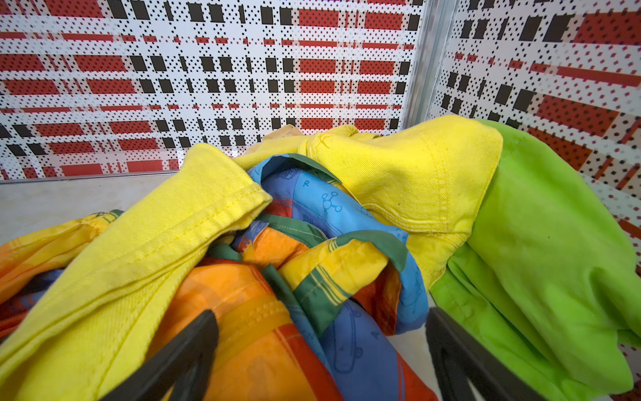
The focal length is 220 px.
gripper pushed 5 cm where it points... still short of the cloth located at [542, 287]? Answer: No
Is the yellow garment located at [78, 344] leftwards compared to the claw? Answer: Yes
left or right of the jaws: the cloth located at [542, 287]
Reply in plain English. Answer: Measured against the claw, the cloth located at [542, 287] lies right.
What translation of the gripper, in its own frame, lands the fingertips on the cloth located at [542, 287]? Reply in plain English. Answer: The fingertips will meet the cloth located at [542, 287] after a gripper-frame move of 14.0 cm right, 2.5 cm down and 4.0 cm forward.
